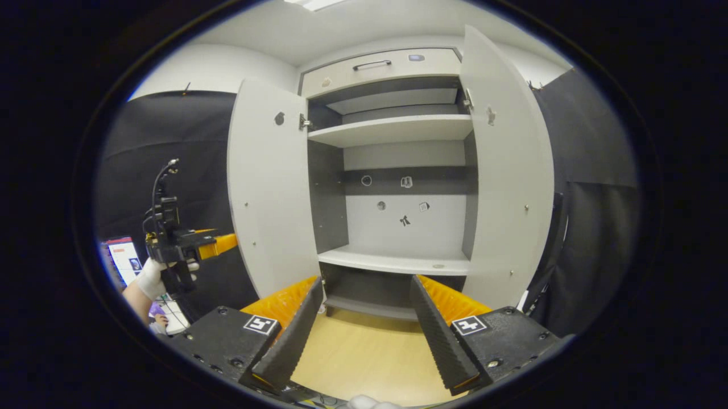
[INFO] d(the spot at pixel <274, 243>, the spot at pixel <379, 309>) (cm): 46.1
[INFO] camera-to-spot at pixel <274, 243> distance (cm): 42.9
[INFO] estimated depth of the spot at pixel <254, 90> (cm): 31.3
[INFO] distance between the spot at pixel <357, 201> and the spot at pixel <265, 267> (cm): 52.3
[INFO] camera depth of the spot at pixel <344, 142> (cm): 62.2
[INFO] measured depth of the spot at pixel <379, 309> (cm): 58.9
[INFO] the spot at pixel <265, 267> depth (cm): 40.4
